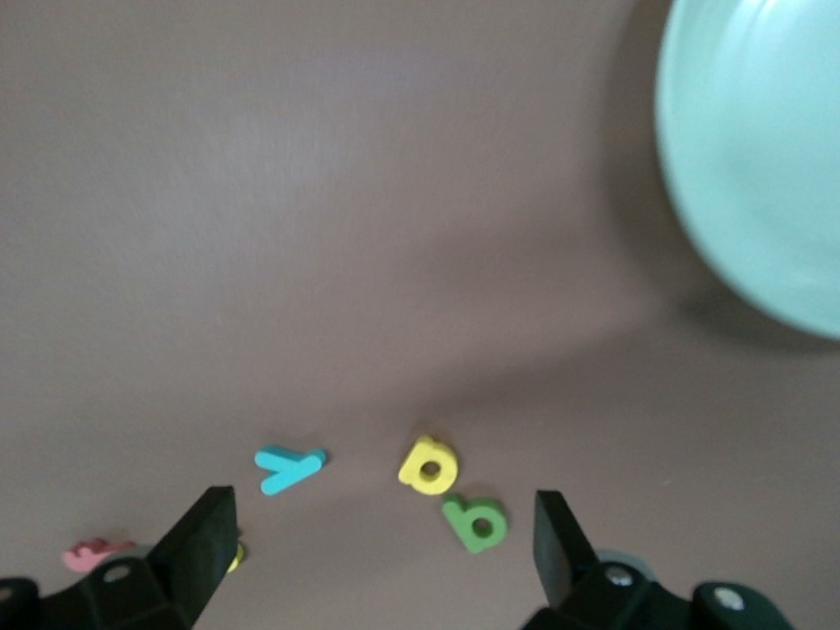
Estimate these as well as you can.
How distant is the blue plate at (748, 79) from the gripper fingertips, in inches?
Approximately 8.2 inches.

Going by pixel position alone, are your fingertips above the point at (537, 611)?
Yes.

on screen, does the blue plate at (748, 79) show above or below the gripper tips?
Above.

